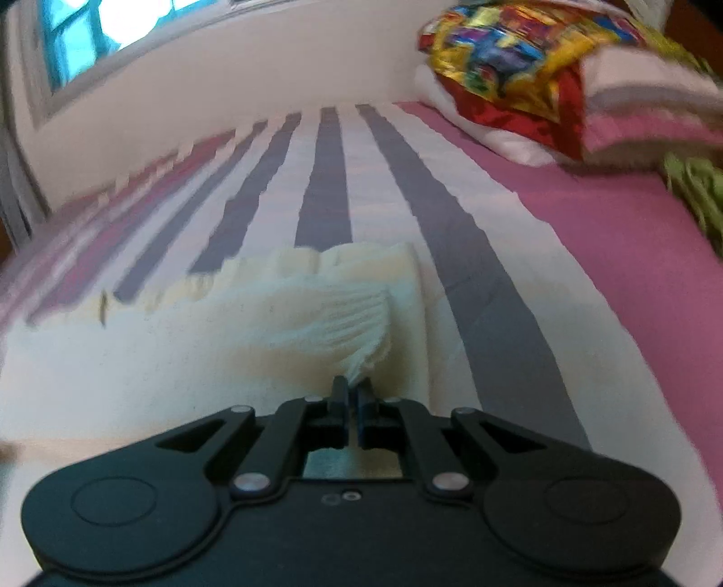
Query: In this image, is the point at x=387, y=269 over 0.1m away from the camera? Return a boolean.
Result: True
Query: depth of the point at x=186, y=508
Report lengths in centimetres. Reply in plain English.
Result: The distance from the camera to the point at x=186, y=508 is 4cm.
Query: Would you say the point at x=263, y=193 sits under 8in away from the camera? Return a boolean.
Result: False
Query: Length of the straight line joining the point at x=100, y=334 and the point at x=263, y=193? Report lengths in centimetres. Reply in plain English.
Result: The distance from the point at x=100, y=334 to the point at x=263, y=193 is 26cm.
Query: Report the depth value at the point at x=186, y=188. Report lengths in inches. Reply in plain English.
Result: In this image, the depth of the point at x=186, y=188 is roughly 20in.
